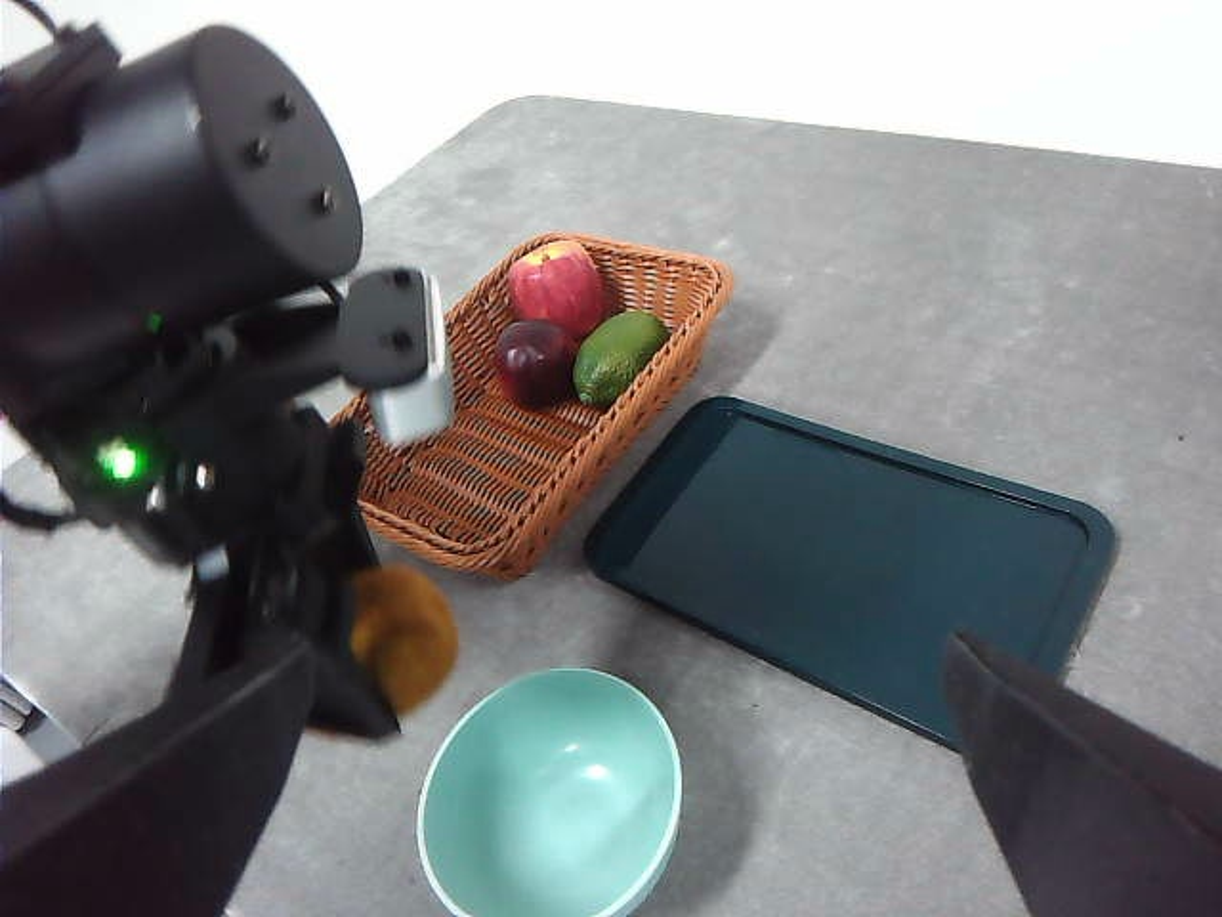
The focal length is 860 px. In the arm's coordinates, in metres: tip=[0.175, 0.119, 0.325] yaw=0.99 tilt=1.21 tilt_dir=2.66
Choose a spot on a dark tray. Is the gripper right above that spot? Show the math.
Dark tray: pixel (852, 558)
Going straight down, the gripper lands: below the picture
Offset right in the picture ≈ 0.056 m
Offset up in the picture ≈ 0.248 m
Picture right, in the arm's axes = (cos(yaw), sin(yaw)) = (cos(0.99), sin(0.99)) = (0.549, 0.836)
Picture up, in the arm's axes = (-sin(yaw), cos(yaw)) = (-0.836, 0.549)
Move = offset right × picture right + offset up × picture up = 0.056 × (0.549, 0.836) + 0.248 × (-0.836, 0.549) = (-0.177, 0.183) m
New position = tip + move = (0.175, 0.119) + (-0.177, 0.183) = (-0.002, 0.302) m
Distance to move = √((-0.177)² + 0.183²) = 0.255 m
Lined up (within 0.02 m)? 0.255 ≥ 0.02, so no
